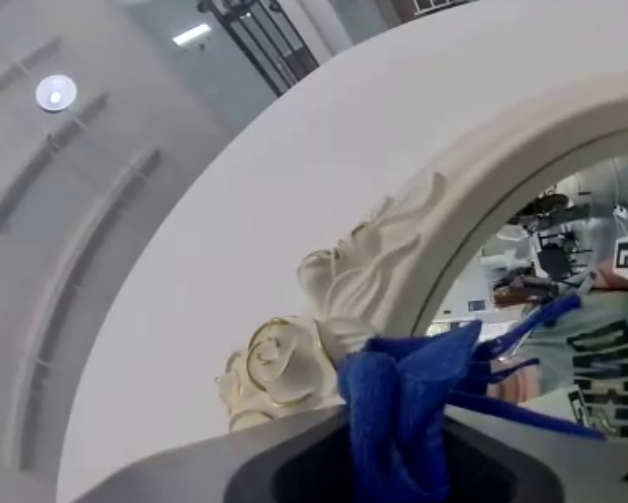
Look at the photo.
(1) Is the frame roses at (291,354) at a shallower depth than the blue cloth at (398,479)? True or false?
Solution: False.
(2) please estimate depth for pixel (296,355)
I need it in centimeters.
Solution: 13.4
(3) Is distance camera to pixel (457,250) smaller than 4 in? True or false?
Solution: False.
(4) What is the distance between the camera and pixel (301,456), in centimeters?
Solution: 6.2
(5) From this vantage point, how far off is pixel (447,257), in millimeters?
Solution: 135
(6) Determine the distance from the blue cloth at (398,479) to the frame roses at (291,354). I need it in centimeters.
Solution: 8.8
